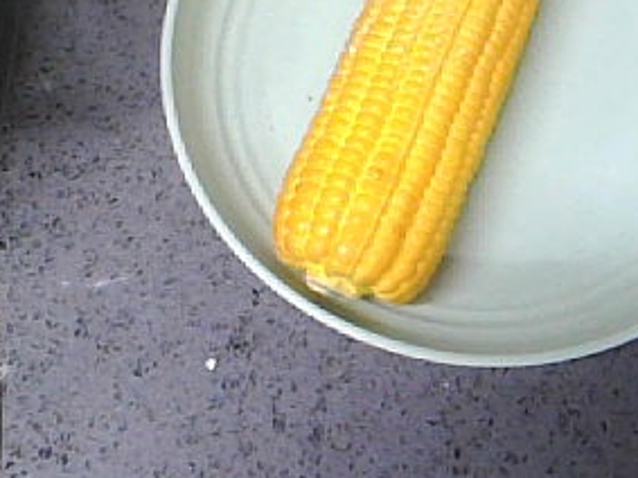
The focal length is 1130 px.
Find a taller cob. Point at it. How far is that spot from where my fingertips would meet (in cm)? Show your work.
Where the fingertips would meet: at (347, 392), depth: about 12.0 cm
Taller cob: at (382, 170), depth: about 30.3 cm
Ahead = object depth - fingertip depth = 30.3 - 12.0 = 18.3 cm
Right of the fingertips: about 0.9 cm
Down from the fingertips: about -1.4 cm
Distance = sqrt(ahead^2 + right^2 + down^2) = sqrt(18.3^2 + 0.9^2 + (-1.4)^2) = 18.4 cm
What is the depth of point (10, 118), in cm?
37.4
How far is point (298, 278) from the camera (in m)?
0.322
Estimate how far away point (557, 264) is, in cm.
33.5
